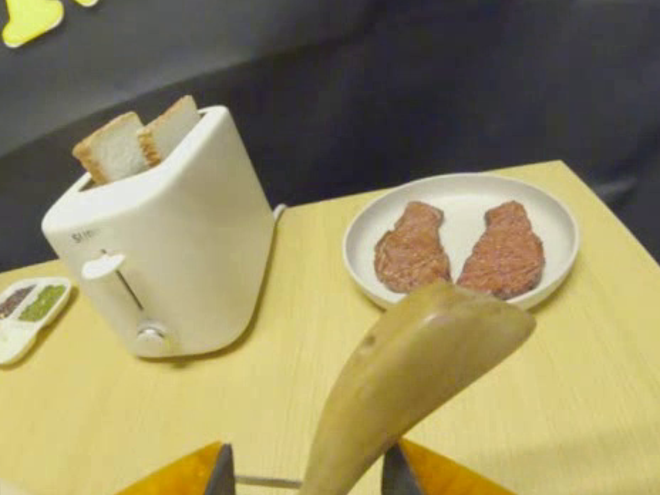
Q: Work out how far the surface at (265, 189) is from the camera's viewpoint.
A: 66.2 centimetres
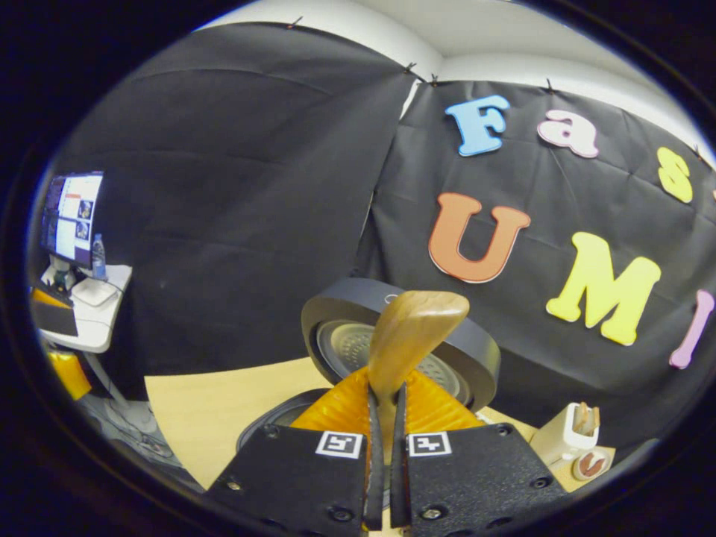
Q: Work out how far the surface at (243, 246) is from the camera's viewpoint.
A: 71.3 centimetres
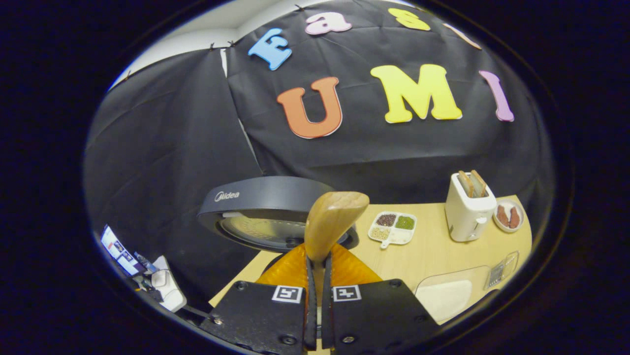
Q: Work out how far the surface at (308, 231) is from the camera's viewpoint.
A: 10.3 centimetres
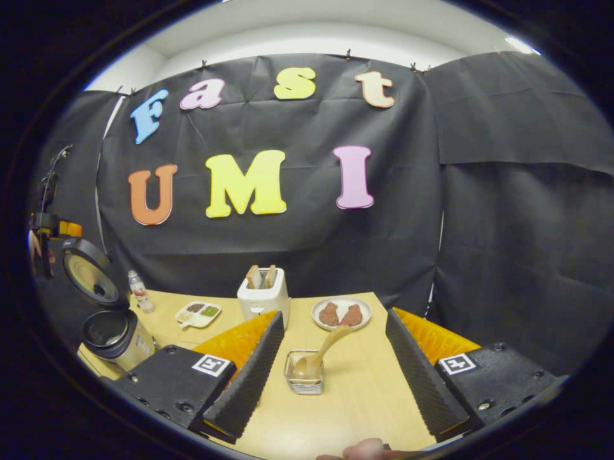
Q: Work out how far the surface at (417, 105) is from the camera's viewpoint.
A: 77.8 centimetres
